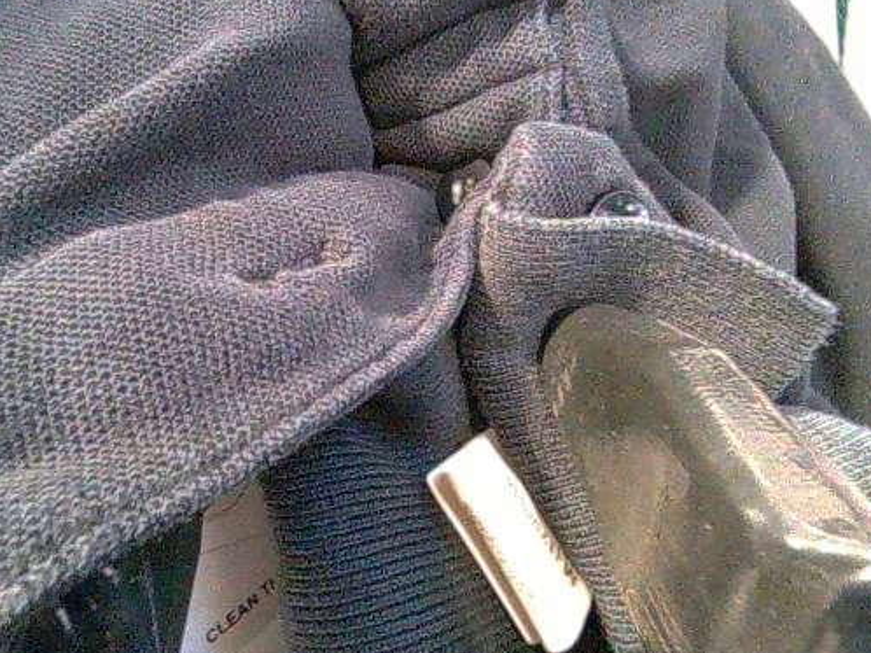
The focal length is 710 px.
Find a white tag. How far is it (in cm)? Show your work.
Location: (508, 536)
Edge pixels: (454, 453), (575, 644)
Span in pixels = √((575 - 454)² + (644 - 453)²) = 226 px
True span ≈ 2.6 cm
Distance = focal length · true span / span in pixels = 710 · 2.6 / 226 = 8.2 cm
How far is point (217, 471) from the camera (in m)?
0.060
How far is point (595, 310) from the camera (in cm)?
8.9
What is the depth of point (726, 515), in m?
0.056
